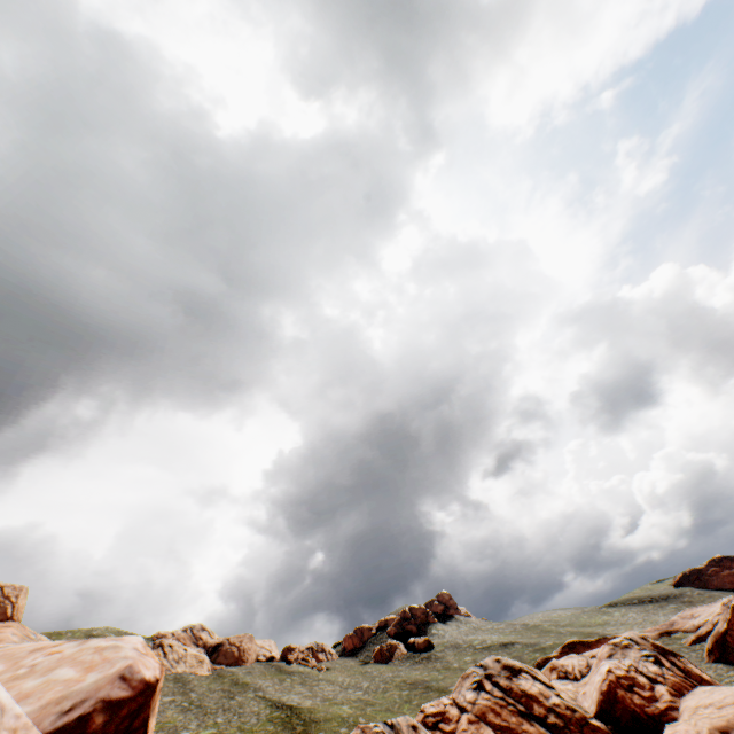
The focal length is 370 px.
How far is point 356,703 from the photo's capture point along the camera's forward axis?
2019 inches

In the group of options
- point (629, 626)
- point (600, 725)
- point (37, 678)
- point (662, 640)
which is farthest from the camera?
point (629, 626)

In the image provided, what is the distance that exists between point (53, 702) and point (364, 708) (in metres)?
55.8

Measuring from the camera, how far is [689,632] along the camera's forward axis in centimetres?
5494

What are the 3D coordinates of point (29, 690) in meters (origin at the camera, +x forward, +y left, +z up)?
(9.12, 8.40, -8.06)

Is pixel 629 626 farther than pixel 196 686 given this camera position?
Yes

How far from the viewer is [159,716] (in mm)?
49344

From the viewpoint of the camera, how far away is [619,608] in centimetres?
7762

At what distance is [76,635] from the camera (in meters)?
77.9

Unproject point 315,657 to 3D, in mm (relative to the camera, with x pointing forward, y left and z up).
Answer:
(77312, 10751, -61246)

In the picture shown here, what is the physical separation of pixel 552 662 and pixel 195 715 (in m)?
48.0

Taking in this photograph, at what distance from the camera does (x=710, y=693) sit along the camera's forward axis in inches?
1217

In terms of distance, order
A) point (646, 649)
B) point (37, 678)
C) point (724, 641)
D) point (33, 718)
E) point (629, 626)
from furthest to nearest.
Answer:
point (629, 626) → point (724, 641) → point (646, 649) → point (37, 678) → point (33, 718)

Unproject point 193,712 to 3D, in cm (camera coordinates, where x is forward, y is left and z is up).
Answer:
(5041, 2386, -4749)

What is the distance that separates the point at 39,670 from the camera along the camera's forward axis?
1006 cm

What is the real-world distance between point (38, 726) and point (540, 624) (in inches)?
3785

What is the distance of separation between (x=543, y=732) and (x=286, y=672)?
51321mm

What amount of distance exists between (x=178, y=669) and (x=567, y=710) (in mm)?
67084

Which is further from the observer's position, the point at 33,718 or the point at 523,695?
the point at 523,695

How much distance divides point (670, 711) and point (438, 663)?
43165 millimetres

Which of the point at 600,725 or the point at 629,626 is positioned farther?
the point at 629,626

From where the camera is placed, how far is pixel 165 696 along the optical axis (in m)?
55.0

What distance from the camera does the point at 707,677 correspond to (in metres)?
36.7
